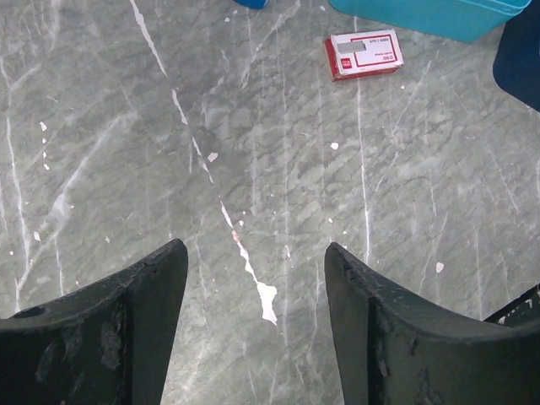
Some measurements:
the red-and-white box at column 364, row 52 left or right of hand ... right
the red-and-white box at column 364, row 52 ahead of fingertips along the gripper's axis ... 9 in
